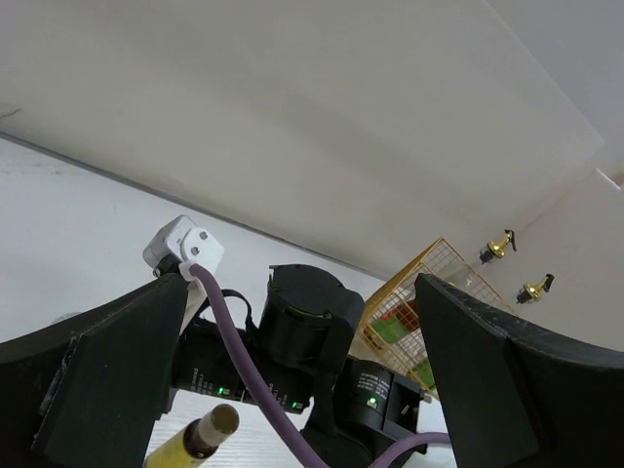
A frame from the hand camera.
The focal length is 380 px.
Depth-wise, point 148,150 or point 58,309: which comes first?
Of point 148,150 and point 58,309, the lower depth value goes to point 58,309.
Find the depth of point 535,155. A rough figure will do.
In this image, the depth of point 535,155 is roughly 83 cm.
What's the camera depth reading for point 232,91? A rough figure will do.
The scene depth at point 232,91 is 60 cm.
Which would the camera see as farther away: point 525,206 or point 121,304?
Between point 525,206 and point 121,304, the one lying at greater depth is point 525,206.
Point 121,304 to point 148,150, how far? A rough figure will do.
Going straight from point 121,304 to point 148,150 covers 61 cm.
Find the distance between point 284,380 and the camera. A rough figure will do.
The camera's distance to point 284,380 comes out to 28 cm.
